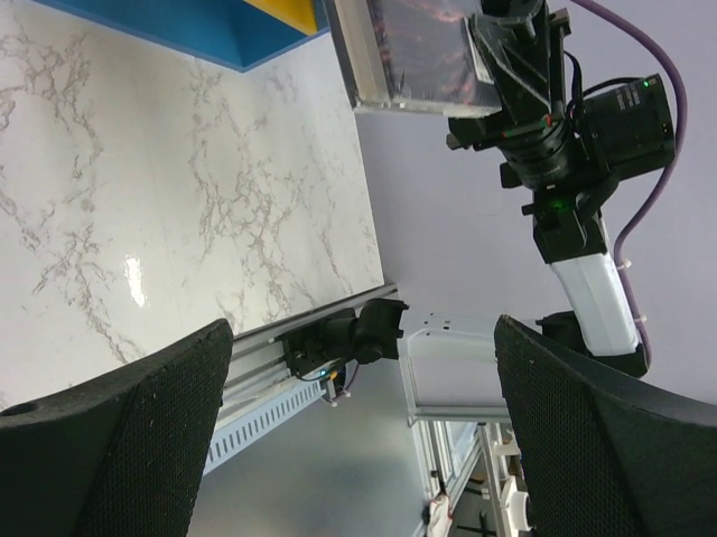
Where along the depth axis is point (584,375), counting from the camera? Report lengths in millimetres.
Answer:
About 92 millimetres.
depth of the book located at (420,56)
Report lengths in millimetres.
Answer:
Roughly 193 millimetres.
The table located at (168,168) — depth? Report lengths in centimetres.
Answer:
It's 51.0 centimetres away.
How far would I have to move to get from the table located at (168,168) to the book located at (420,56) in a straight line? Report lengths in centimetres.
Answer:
About 40.7 centimetres apart.
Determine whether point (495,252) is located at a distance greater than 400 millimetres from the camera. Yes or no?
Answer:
Yes
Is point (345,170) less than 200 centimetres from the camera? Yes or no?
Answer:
Yes
